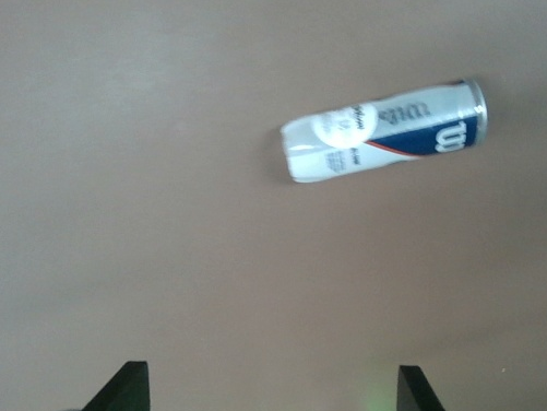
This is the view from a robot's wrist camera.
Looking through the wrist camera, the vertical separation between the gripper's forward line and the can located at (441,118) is 6.1 inches up.
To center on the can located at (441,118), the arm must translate right.
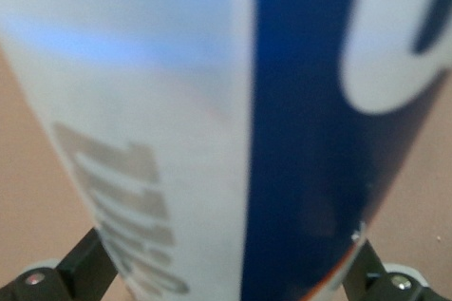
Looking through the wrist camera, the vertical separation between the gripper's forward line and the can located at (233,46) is 3.3 inches up.
